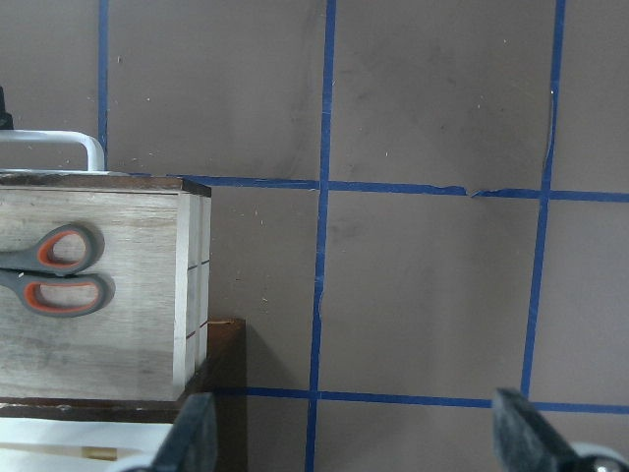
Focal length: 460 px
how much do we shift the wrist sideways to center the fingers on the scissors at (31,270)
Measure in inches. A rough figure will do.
10 inches left, more or less.
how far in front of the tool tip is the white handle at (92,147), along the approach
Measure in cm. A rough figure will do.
I'd say 20 centimeters.
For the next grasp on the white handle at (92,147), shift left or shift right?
Left, judging by the image.
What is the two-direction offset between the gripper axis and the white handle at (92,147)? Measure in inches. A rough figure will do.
Move the gripper 7 inches left and 4 inches up.
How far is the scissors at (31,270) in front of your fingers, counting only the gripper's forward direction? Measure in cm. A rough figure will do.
22 centimeters from the fingertips.
